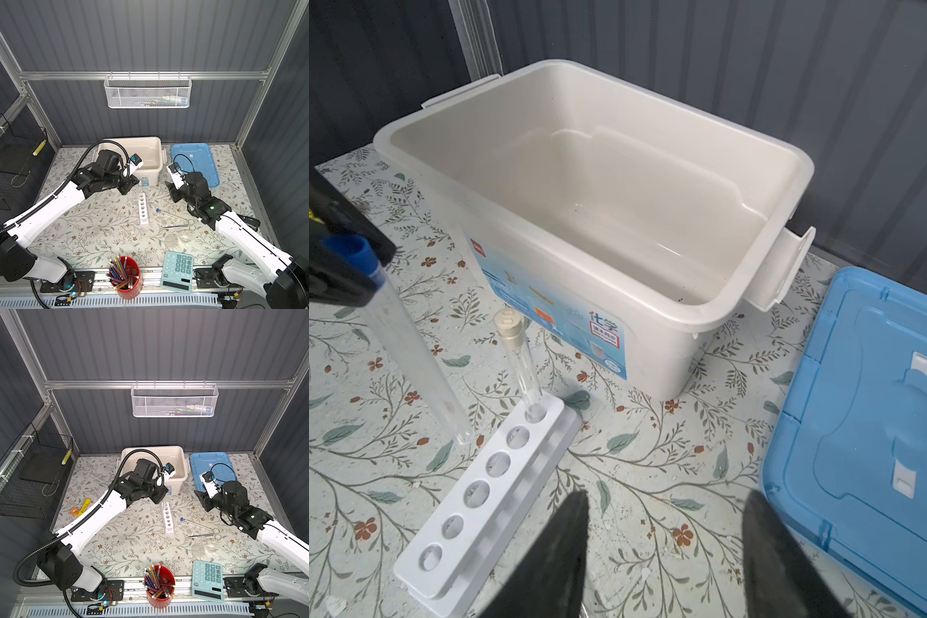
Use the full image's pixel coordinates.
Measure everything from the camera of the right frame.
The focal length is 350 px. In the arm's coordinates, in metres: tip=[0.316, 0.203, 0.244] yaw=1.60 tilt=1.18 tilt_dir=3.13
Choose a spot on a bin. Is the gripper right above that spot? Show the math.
Bin: at (660, 356)
Going straight down, the gripper lands at: (632, 590)
Error right in the image ≈ 0.010 m
Error up in the image ≈ 0.130 m
Image right, in the arm's axes = (cos(yaw), sin(yaw)) = (cos(1.60), sin(1.60)) = (-0.029, 1.000)
Image up, in the arm's axes = (-sin(yaw), cos(yaw)) = (-1.000, -0.029)
Move = error right · image right + error up · image up = 0.010 · (-0.029, 1.000) + 0.130 · (-1.000, -0.029) = (-0.130, 0.006) m
New position = tip + move = (0.316, 0.203) + (-0.130, 0.006) = (0.186, 0.209) m
Distance to move = √((-0.130)² + 0.006²) = 0.130 m
Lined up (within 0.02 m)? 0.130 ≥ 0.02, so no
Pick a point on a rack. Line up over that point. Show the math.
Rack: at (454, 563)
Going straight down, the gripper lands at: (632, 590)
Error right in the image ≈ -0.118 m
Error up in the image ≈ 0.009 m
Image right, in the arm's axes = (cos(yaw), sin(yaw)) = (cos(1.60), sin(1.60)) = (-0.029, 1.000)
Image up, in the arm's axes = (-sin(yaw), cos(yaw)) = (-1.000, -0.029)
Move = error right · image right + error up · image up = -0.118 · (-0.029, 1.000) + 0.009 · (-1.000, -0.029) = (-0.006, -0.118) m
New position = tip + move = (0.316, 0.203) + (-0.006, -0.118) = (0.310, 0.085) m
Distance to move = √((-0.006)² + (-0.118)²) = 0.118 m
Lined up to begin with (within 0.02 m)? 0.118 ≥ 0.02, so no
